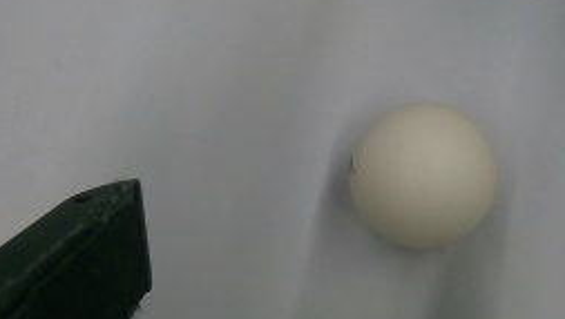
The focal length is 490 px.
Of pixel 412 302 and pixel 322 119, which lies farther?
pixel 322 119

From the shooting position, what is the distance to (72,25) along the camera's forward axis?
0.681ft

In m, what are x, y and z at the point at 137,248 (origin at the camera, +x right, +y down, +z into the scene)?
(-0.024, 0.015, 0.086)

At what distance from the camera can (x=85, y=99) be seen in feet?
0.637

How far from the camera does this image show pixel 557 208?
5.64 inches

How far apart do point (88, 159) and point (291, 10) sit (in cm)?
9.3

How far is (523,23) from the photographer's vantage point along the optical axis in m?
0.166

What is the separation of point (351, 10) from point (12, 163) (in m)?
0.138

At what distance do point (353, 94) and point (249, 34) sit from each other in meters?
0.048

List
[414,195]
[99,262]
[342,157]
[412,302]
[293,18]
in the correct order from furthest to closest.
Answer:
[293,18] > [342,157] > [412,302] > [414,195] > [99,262]

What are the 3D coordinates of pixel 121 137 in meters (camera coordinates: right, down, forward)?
(-0.058, -0.008, 0.185)

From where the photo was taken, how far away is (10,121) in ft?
0.650

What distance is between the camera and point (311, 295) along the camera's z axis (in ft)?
0.498

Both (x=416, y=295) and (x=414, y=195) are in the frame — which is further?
(x=416, y=295)

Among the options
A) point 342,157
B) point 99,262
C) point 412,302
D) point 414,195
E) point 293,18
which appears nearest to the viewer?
point 99,262

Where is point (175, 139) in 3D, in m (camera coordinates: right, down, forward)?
(-0.038, -0.007, 0.180)

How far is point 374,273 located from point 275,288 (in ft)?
0.104

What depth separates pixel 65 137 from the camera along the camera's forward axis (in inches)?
7.49

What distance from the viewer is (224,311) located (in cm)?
15.6

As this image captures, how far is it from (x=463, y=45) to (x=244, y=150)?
87 millimetres

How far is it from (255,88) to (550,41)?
4.20 inches

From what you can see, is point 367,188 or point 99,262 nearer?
point 99,262

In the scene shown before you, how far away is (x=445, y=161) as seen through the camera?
4.62 inches
